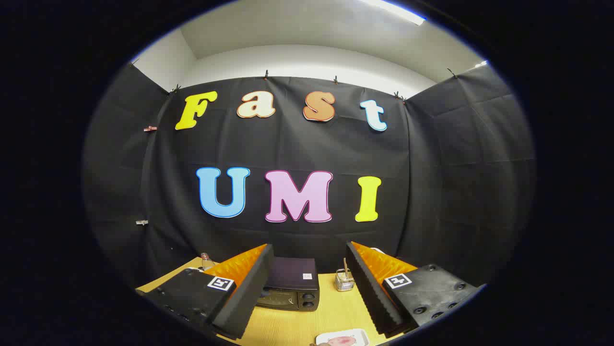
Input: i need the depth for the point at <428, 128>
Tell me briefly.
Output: Somewhere near 32.7 in.
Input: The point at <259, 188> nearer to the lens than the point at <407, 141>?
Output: Yes
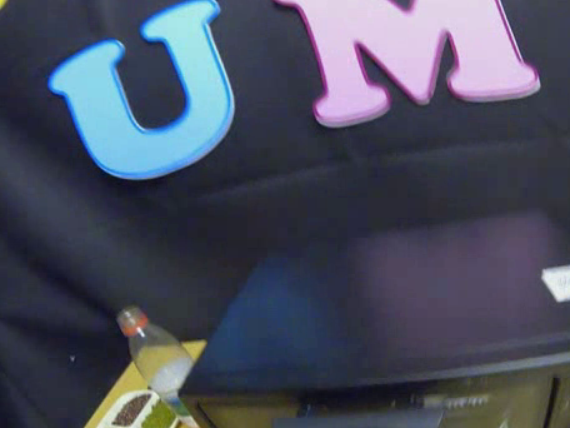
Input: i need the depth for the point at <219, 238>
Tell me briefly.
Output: Somewhere near 30.3 in.
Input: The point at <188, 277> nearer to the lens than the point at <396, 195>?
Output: No
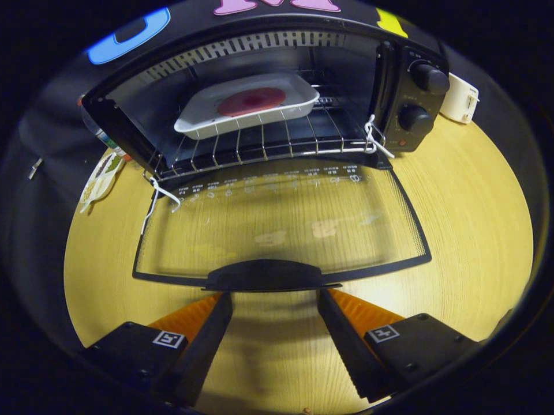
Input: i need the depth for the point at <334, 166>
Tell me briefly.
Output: Somewhere near 8.6 in.
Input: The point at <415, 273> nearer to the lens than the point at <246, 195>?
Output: Yes
